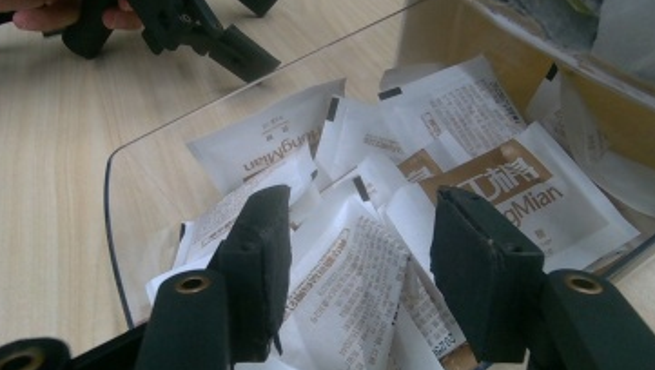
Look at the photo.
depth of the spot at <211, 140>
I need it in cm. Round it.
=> 15 cm
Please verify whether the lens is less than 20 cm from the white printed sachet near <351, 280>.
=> yes
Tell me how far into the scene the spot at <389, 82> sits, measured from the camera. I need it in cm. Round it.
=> 17 cm
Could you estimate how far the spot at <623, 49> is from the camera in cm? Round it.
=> 9 cm
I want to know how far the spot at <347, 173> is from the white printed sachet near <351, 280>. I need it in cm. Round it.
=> 4 cm
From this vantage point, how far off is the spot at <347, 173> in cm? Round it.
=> 14 cm
